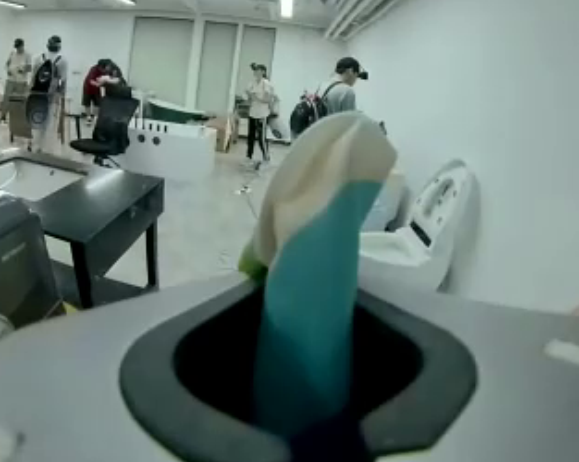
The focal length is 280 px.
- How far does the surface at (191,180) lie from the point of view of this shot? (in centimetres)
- About 326.2cm from the camera.
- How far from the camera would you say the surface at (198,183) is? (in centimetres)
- I'd say 327.8cm.
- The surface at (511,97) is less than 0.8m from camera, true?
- no
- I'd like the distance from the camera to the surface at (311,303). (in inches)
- Roughly 3.6in.
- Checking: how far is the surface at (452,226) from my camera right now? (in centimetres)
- It's about 156.3cm away.
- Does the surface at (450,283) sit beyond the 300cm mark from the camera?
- no
